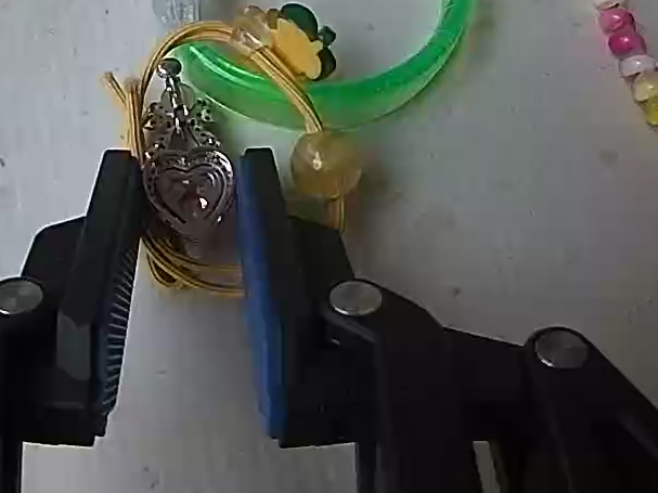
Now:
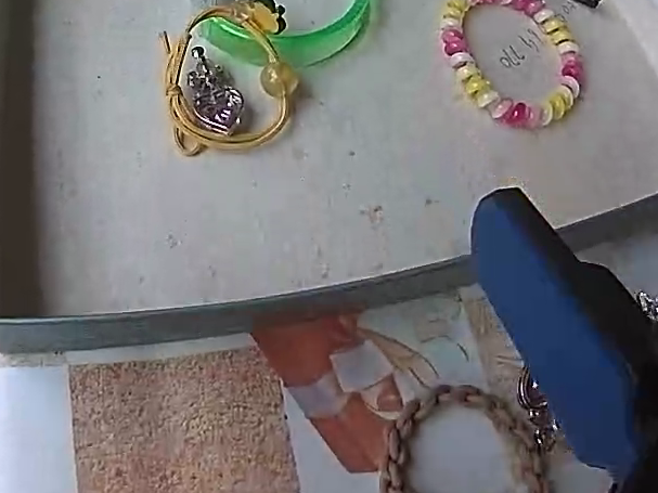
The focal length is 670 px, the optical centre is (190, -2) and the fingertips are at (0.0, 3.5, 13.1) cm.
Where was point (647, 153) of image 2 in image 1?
out of view
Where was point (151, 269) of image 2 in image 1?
out of view
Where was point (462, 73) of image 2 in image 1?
[642, 89]
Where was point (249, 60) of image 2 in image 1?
[269, 119]
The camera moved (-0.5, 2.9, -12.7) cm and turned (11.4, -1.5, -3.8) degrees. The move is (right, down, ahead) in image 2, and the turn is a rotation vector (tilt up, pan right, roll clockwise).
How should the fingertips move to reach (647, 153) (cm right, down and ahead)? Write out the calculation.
Same point in image 1: out of view, so can't triangulate
Depth by eye ≈ 22.0 cm
Right of the camera ≈ 18.5 cm
Down from the camera ≈ 6.3 cm
From the fingertips = (right, down, depth) - fingertips = (18.5, 6.3, 22.0) - (0.0, 3.5, 13.1) = (18.5, 2.8, 8.9) cm
Is that point where the fingertips would close? no
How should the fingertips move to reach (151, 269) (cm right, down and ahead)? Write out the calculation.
Same point in image 1: out of view, so can't triangulate
Depth by eye ≈ 20.3 cm
Right of the camera ≈ -1.3 cm
Down from the camera ≈ 8.7 cm
From the fingertips = (right, down, depth) - fingertips = (-1.3, 8.7, 20.3) - (0.0, 3.5, 13.1) = (-1.3, 5.2, 7.2) cm
Is that point where the fingertips would close? no
